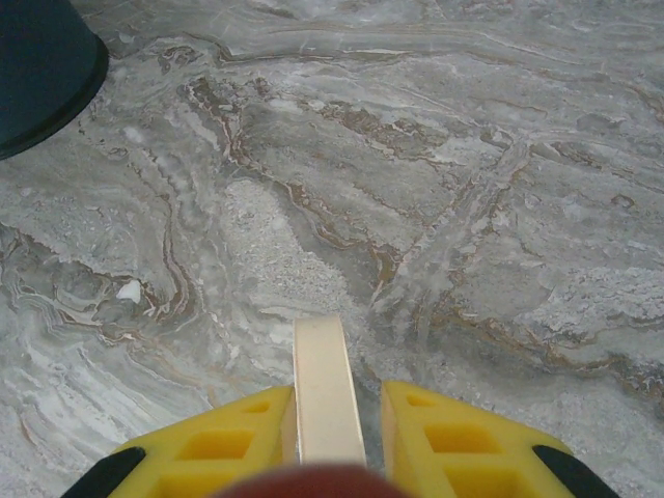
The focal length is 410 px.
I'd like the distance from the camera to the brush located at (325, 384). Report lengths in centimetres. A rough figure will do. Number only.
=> 15
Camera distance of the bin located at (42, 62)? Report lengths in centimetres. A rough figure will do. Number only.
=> 40
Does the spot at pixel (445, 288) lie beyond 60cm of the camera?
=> No
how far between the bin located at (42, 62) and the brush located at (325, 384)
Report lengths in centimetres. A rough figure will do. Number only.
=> 44
